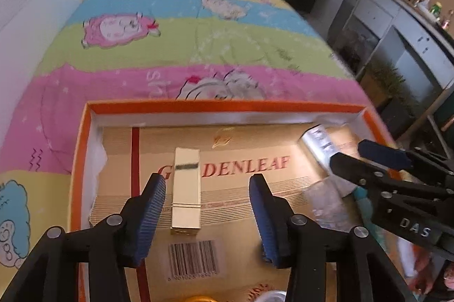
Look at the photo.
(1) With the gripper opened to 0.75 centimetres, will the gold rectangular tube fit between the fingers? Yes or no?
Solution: no
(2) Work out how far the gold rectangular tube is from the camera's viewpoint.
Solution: 13.3 centimetres
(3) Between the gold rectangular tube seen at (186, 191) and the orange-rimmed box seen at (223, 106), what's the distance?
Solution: 7.6 centimetres
